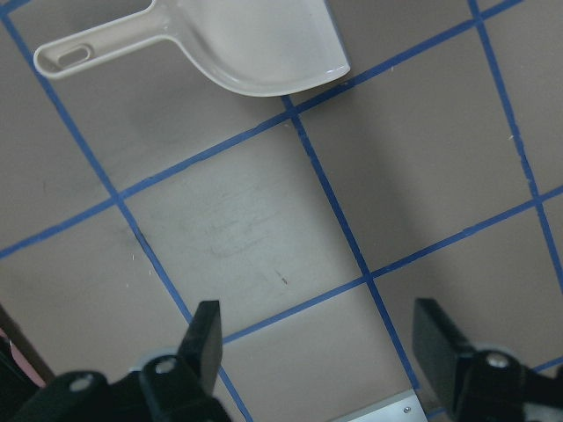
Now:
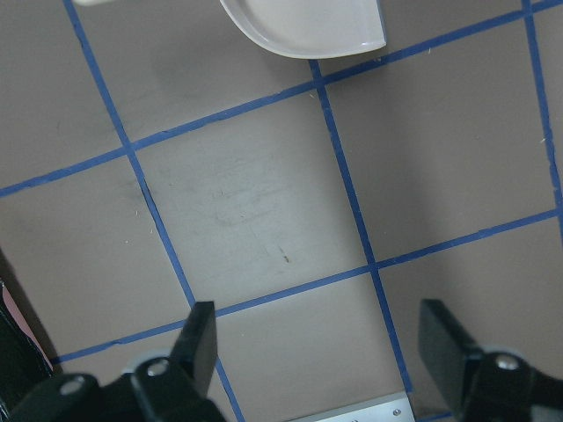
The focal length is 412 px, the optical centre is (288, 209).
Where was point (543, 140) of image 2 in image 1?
[511, 136]
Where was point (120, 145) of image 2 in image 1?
[109, 196]
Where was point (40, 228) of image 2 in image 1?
[42, 285]
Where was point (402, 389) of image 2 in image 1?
[410, 387]
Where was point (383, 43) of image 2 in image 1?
[348, 68]
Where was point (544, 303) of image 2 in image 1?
[532, 288]
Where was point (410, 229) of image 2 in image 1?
[397, 237]
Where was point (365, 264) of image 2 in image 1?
[360, 275]
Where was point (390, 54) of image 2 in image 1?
[355, 77]
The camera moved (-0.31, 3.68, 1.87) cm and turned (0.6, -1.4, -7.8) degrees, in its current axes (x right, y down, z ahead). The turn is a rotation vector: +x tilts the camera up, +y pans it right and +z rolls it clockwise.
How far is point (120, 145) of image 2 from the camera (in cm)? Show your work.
Match in image 1: (109, 196)
Lens distortion: small
Corrected for the turn = (109, 196) rotated by (-0.6, 1.4, 7.8) degrees = (124, 177)
Parallax in y = 177 - 145 = 32 px
Pixels from centre = 177 - 209 = -32 px
Depth = (focal length × move down - pixels from centre × move ahead) / parallax = (412 × 3.68 - (-32) × 1.87) / 32 = (1516.16 - (-59.84)) / 32 = 1576 / 32 = 49.2 cm
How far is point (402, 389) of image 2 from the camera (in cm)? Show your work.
Match in image 1: (410, 387)
Lens distortion: small
Corrected for the turn = (410, 387) rotated by (-0.6, 1.4, 7.8) degrees = (396, 409)
Parallax in y = 409 - 389 = 20 px
Pixels from centre = 409 - 209 = 200 px
Depth = (focal length × move down - pixels from centre × move ahead) / parallax = (412 × 3.68 - 200 × 1.87) / 20 = (1516.16 - 374) / 20 = 1142.16 / 20 = 57.1 cm
